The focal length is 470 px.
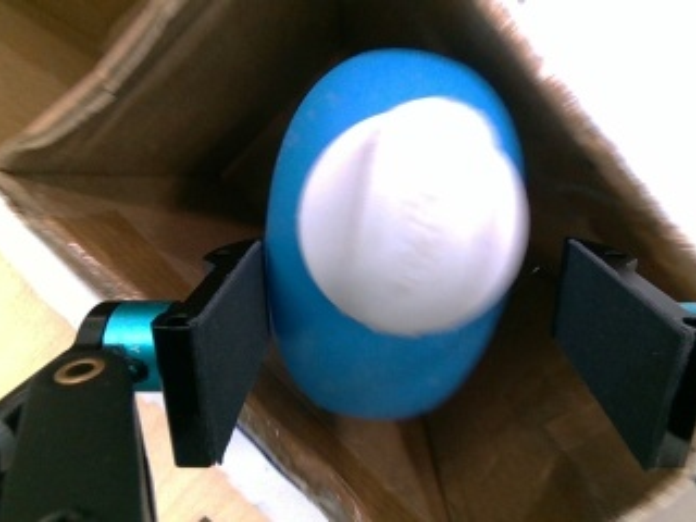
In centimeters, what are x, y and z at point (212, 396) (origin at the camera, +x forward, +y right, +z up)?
(7.4, -2.1, -2.1)

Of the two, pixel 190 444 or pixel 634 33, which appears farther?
pixel 634 33

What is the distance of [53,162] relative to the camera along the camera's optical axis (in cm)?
10.5

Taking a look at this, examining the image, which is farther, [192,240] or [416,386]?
[192,240]

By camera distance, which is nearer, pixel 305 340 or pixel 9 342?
pixel 305 340

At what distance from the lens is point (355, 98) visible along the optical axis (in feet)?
0.313

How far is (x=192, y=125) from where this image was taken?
156mm

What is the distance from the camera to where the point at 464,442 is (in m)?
0.173

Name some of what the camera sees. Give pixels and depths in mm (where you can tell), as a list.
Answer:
- blue bottle (318, 359): 107 mm
- white cap (412, 218)

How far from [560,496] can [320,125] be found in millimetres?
116

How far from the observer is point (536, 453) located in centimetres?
14.1

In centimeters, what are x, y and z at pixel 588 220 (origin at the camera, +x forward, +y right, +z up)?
(9.8, 5.1, 0.9)

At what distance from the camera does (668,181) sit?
24.9cm

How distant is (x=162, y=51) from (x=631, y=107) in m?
0.242

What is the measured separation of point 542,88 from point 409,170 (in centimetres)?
3.0

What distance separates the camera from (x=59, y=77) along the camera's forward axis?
0.554 feet

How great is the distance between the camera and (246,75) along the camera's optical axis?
0.158 metres

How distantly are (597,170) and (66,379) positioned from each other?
100 mm
